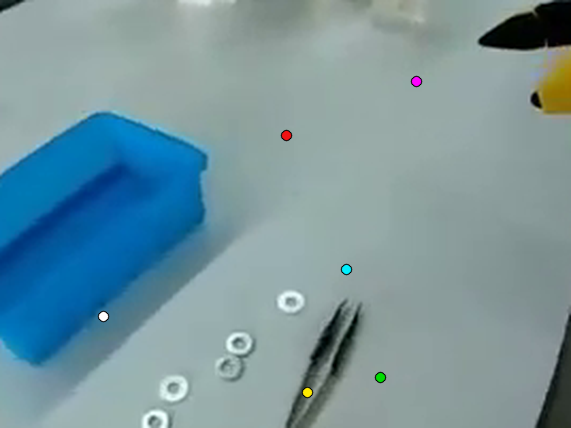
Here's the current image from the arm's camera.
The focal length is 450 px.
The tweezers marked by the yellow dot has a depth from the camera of 0.220 m.
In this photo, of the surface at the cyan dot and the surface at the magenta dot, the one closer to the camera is the surface at the cyan dot.
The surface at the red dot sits 0.391 m from the camera.
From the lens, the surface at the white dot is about 0.251 m away.
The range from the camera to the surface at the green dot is 0.227 m.
